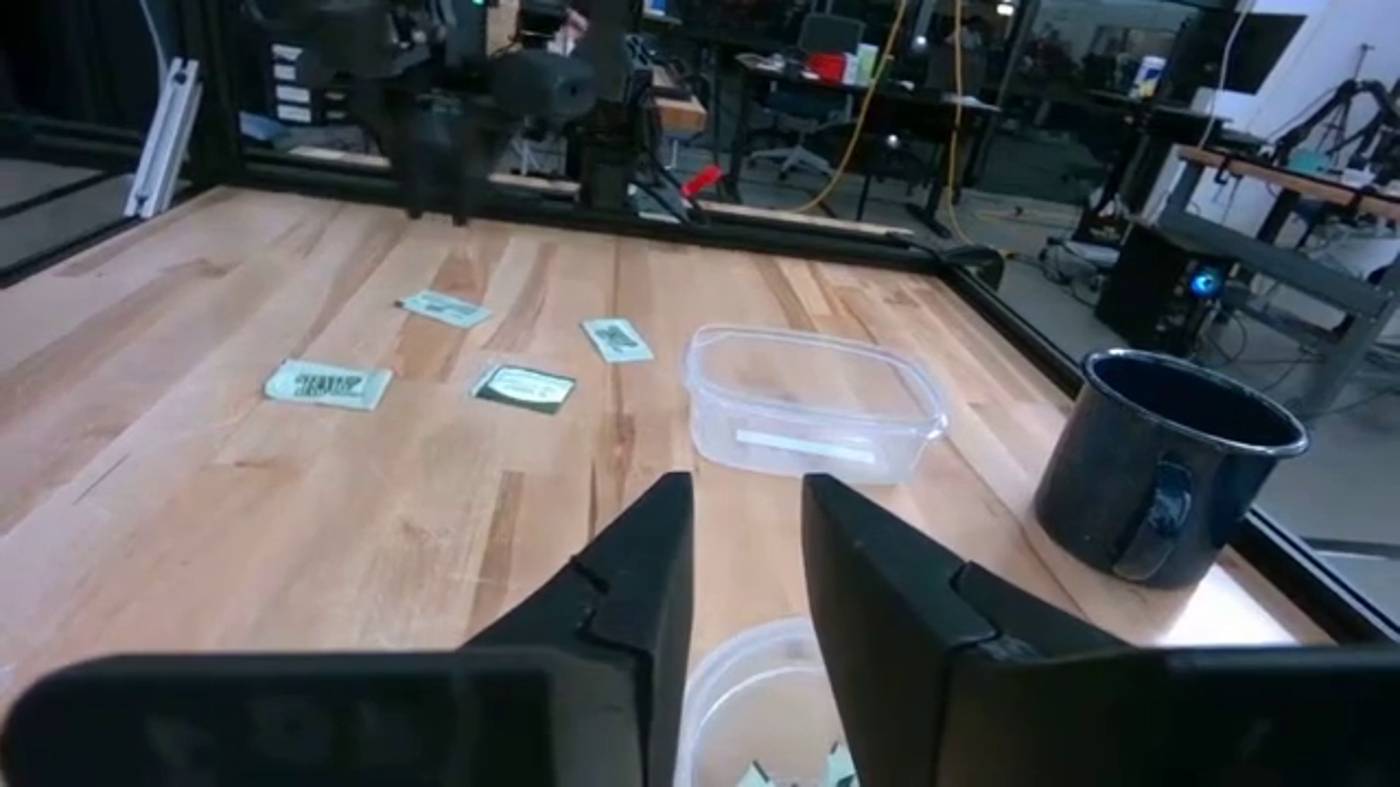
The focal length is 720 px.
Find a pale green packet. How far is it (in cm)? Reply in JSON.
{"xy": [313, 383], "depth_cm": 39.6}
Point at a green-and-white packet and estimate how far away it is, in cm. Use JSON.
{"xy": [449, 309], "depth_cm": 50.8}
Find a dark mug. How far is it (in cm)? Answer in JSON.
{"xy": [1173, 444], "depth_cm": 31.6}
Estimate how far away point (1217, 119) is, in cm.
340.8
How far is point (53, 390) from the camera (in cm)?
35.2
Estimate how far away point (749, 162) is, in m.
4.536
